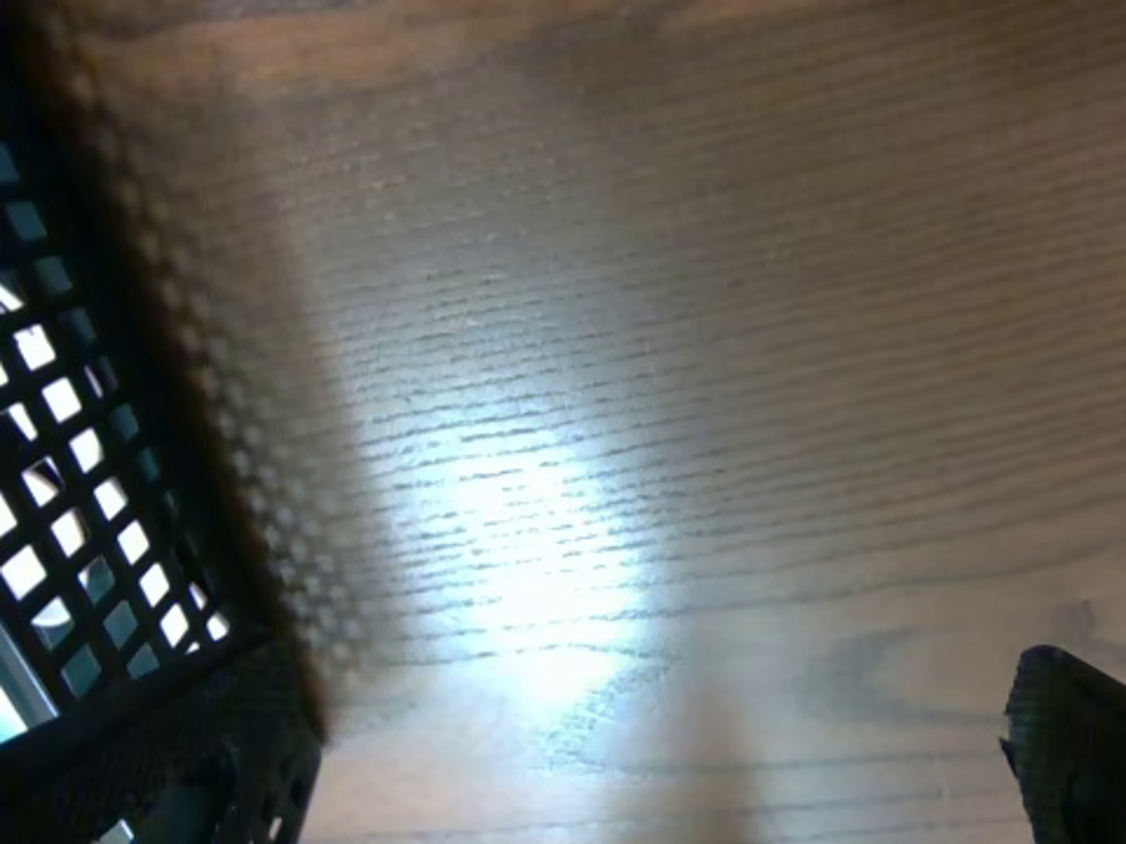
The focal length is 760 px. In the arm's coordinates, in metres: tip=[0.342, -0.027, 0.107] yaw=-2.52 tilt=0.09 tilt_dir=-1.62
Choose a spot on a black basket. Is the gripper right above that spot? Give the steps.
Black basket: pixel (71, 549)
Going straight down, the gripper lands at: (624, 391)
Offset right in the picture: about -0.120 m
Offset up in the picture: about -0.018 m
Picture right, in the arm's axes = (cos(yaw), sin(yaw)) = (cos(-2.52), sin(-2.52)) = (-0.813, -0.582)
Picture up, in the arm's axes = (-sin(yaw), cos(yaw)) = (0.582, -0.813)
Move = offset right * picture right + offset up * picture up = -0.120 * (-0.813, -0.582) + (-0.018) * (0.582, -0.813) = (0.087, 0.084) m
Goal = tip + move = (0.342, -0.027) + (0.087, 0.084) = (0.429, 0.057) m
Length of the move = sqrt(0.087^2 + 0.084^2) = 0.121 m
Lined up (within 0.02 m)? 0.121 >= 0.02, so no
